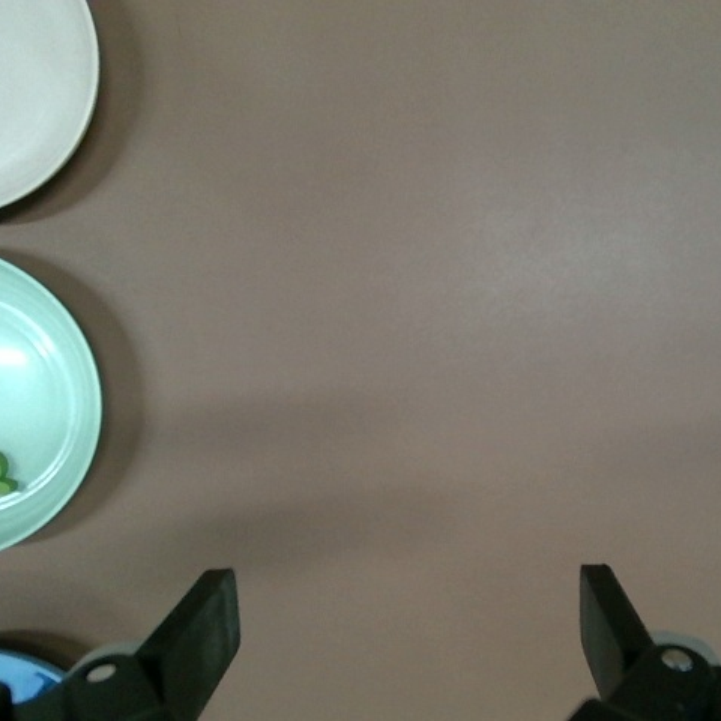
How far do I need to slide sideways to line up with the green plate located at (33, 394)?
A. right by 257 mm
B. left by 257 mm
B

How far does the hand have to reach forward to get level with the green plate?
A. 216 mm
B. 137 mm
A

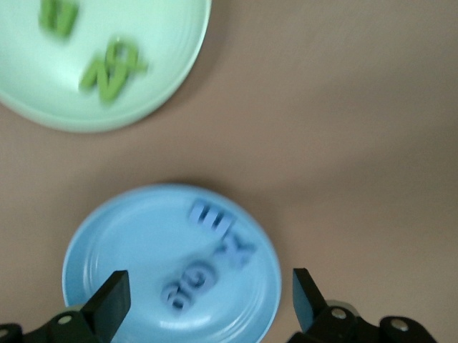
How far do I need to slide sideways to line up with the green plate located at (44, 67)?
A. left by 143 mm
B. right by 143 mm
A

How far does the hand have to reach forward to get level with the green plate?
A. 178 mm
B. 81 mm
B

